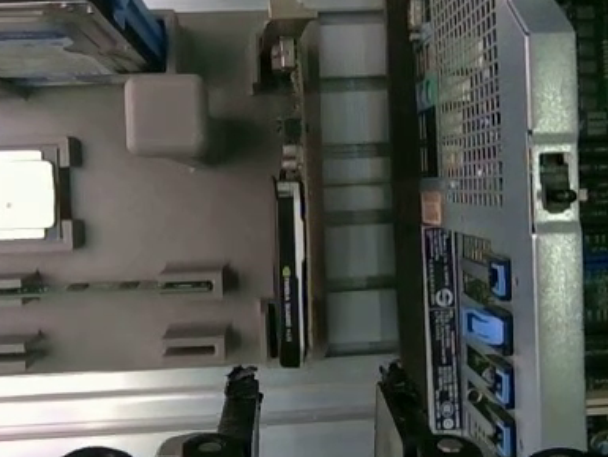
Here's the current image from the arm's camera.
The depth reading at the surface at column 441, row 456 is four inches.
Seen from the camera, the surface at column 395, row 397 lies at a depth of six inches.
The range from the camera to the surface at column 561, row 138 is eight inches.
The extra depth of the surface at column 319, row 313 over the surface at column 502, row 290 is six inches.
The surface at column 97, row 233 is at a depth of fourteen inches.
